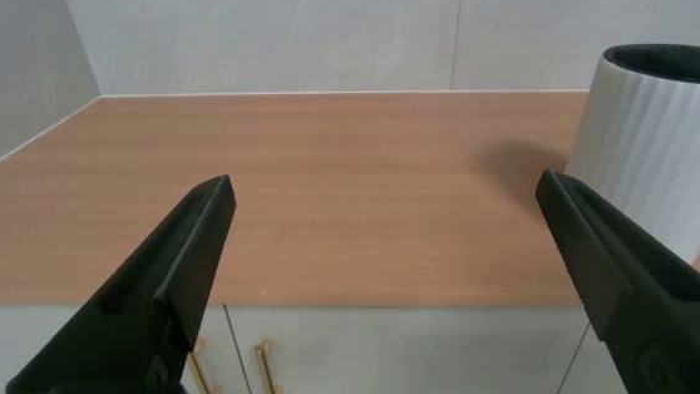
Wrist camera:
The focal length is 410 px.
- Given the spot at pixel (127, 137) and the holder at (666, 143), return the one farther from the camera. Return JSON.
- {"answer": "spot at pixel (127, 137)"}
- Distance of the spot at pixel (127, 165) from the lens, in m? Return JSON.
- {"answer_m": 0.596}
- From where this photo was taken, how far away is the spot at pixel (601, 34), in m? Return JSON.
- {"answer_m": 0.787}
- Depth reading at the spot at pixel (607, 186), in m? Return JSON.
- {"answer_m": 0.361}
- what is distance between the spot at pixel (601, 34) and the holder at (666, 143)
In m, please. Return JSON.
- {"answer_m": 0.592}
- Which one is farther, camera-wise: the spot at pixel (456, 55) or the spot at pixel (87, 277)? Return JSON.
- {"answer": "spot at pixel (456, 55)"}
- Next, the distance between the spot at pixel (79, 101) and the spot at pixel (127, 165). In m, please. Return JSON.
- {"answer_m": 0.316}
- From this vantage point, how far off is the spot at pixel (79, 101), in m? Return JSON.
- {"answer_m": 0.796}
